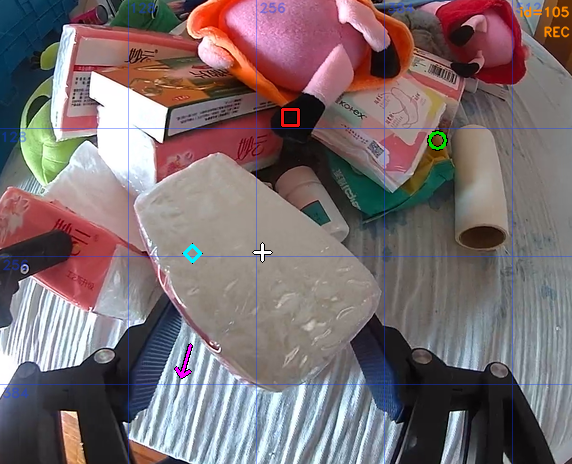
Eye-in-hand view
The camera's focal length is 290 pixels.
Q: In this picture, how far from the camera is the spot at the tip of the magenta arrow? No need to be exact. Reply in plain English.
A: Close to 182mm.
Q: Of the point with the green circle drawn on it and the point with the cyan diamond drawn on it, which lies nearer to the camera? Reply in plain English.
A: The point with the cyan diamond drawn on it is closest.
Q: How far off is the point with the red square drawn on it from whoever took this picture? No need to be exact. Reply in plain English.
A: It's 135mm away.
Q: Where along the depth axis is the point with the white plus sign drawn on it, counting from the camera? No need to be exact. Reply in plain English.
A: Its depth is about 100mm.
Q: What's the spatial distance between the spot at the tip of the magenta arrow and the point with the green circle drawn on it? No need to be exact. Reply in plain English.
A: ~267mm
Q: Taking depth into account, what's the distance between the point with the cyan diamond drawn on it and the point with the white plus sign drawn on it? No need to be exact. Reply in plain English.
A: About 24mm.
